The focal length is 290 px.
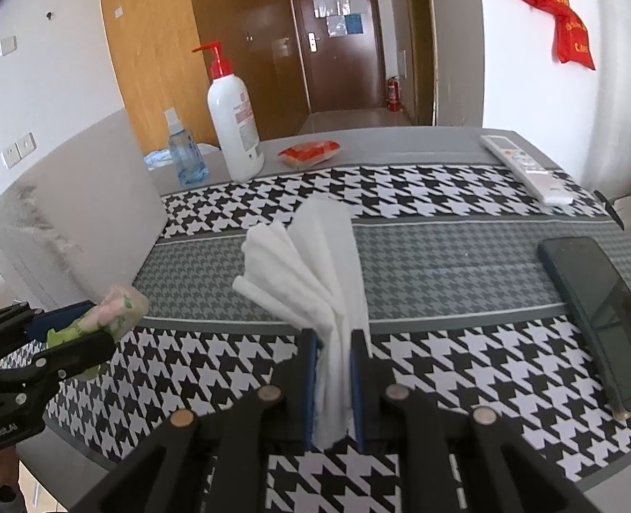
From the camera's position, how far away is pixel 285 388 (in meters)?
0.084

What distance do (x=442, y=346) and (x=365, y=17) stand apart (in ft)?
12.613

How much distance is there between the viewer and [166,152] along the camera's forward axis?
137.9 cm

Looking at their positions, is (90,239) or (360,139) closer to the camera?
(90,239)

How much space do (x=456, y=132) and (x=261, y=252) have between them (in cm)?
43.5

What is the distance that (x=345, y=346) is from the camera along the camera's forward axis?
118mm

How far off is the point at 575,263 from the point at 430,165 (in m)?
0.218

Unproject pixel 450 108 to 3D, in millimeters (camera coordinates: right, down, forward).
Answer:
(804, -910, 1437)

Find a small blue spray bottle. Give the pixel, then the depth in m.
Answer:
(183,157), 0.389 m

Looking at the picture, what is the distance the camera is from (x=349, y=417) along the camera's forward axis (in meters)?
0.104

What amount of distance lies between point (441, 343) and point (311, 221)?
4.22 inches

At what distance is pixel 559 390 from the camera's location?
11.0 cm

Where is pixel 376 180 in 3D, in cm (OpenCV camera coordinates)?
(6.9, -8.7, 31.8)

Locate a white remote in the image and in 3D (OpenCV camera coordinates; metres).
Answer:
(526, 166), at (0.253, -0.112, 0.267)

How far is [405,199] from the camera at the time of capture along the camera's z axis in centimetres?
28.0

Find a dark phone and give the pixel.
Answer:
[605, 314]

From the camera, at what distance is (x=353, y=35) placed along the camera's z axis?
9.010 feet

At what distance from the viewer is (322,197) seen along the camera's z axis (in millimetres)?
309

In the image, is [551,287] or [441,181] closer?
[551,287]
